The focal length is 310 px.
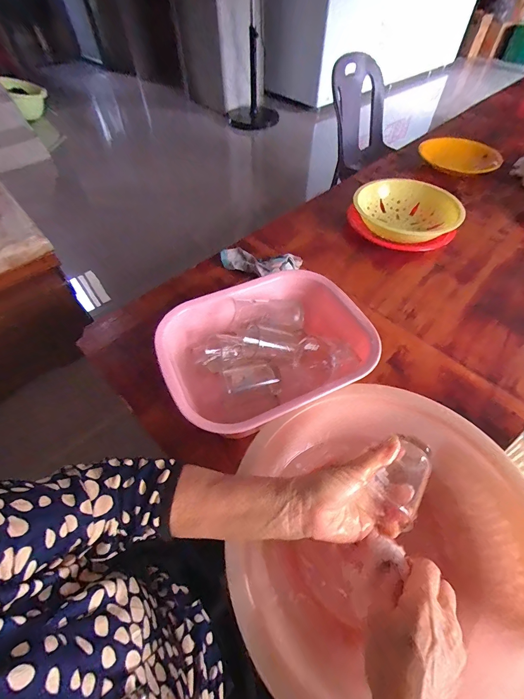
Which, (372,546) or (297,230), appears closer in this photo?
(372,546)

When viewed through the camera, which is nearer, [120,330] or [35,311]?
[120,330]

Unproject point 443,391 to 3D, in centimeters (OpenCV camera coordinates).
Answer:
(31.2, 7.2, 53.9)

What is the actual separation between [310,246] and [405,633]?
28.08 inches

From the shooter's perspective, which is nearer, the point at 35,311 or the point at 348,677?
the point at 348,677

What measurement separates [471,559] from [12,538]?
467mm

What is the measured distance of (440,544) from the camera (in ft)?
1.346

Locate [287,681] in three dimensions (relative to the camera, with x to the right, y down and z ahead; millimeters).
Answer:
(22, 279, 263)

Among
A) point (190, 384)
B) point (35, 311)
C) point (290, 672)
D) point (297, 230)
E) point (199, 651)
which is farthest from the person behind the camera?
point (35, 311)

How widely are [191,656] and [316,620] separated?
14.3cm

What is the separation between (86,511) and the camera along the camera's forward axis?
26.8 centimetres

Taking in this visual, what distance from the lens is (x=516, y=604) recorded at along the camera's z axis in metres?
0.318

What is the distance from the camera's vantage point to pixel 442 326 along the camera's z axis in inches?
24.41

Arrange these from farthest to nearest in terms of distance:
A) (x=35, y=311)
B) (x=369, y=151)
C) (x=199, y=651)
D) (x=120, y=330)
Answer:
(x=369, y=151) > (x=35, y=311) > (x=120, y=330) > (x=199, y=651)

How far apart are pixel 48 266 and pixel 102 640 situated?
37.84 inches

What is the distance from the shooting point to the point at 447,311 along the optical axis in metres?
0.644

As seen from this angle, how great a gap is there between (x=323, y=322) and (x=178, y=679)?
47.3 cm

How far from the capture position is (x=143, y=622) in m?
0.279

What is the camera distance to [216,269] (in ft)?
2.387

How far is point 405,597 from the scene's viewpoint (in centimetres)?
25.2

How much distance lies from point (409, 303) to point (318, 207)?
385 mm

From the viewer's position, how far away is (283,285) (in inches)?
21.27

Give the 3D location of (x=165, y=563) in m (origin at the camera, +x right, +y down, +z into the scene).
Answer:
(-0.142, 0.316, 0.462)
